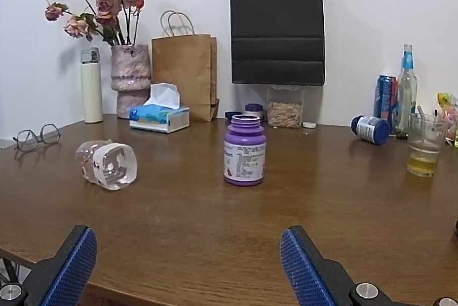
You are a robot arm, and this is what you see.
Input: In a mirror-image copy of this picture, where would the purple pill bottle at <245, 140> be relative to the cup: left or right?
Output: right
Input: Which way should the cup slide to reach the nearer side edge of the photo, right or left?
Output: right
